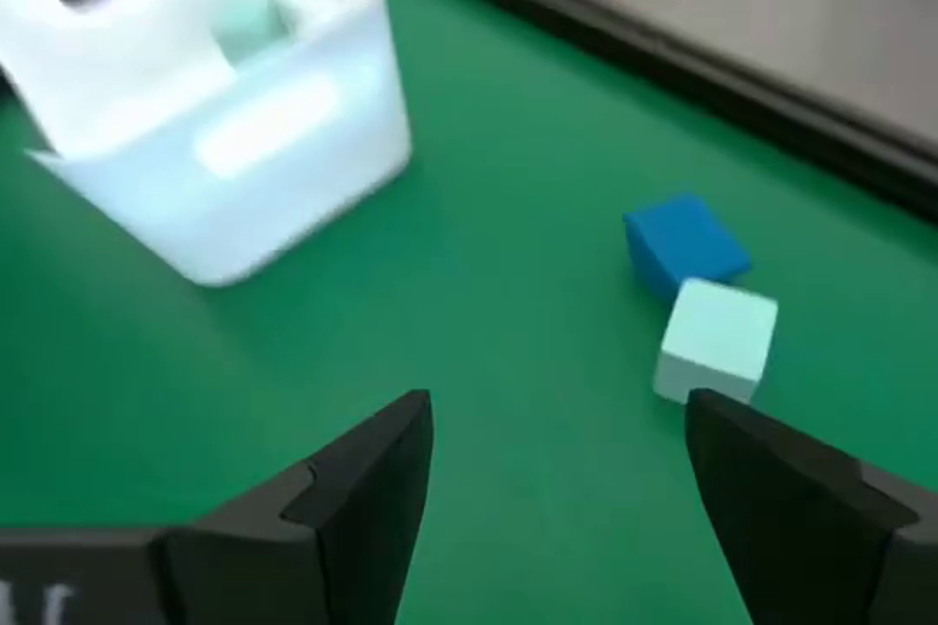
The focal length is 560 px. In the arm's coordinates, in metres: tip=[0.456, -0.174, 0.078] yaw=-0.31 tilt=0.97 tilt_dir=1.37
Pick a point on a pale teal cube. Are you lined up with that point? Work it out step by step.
Pale teal cube: pixel (720, 341)
Spot straight below the gripper: (575, 516)
Offset right in the picture ≈ 0.045 m
Offset up in the picture ≈ 0.039 m
Picture right, in the arm's axes = (cos(yaw), sin(yaw)) = (cos(-0.31), sin(-0.31)) = (0.952, -0.305)
Picture up, in the arm's axes = (-sin(yaw), cos(yaw)) = (0.305, 0.952)
Move = offset right · picture right + offset up · picture up = 0.045 · (0.952, -0.305) + 0.039 · (0.305, 0.952) = (0.055, 0.023) m
New position = tip + move = (0.456, -0.174) + (0.055, 0.023) = (0.511, -0.151) m
Length of the move = √(0.055² + 0.023²) = 0.060 m
Lined up (within 0.02 m)? 0.060 ≥ 0.02, so no
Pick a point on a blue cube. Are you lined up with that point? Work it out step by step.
Blue cube: pixel (685, 242)
Spot straight below the gripper: (575, 516)
Offset right in the picture ≈ 0.045 m
Offset up in the picture ≈ 0.085 m
Picture right, in the arm's axes = (cos(yaw), sin(yaw)) = (cos(-0.31), sin(-0.31)) = (0.952, -0.305)
Picture up, in the arm's axes = (-sin(yaw), cos(yaw)) = (0.305, 0.952)
Move = offset right · picture right + offset up · picture up = 0.045 · (0.952, -0.305) + 0.085 · (0.305, 0.952) = (0.069, 0.067) m
New position = tip + move = (0.456, -0.174) + (0.069, 0.067) = (0.525, -0.107) m
Length of the move = √(0.069² + 0.067²) = 0.096 m
Lined up (within 0.02 m)? 0.096 ≥ 0.02, so no
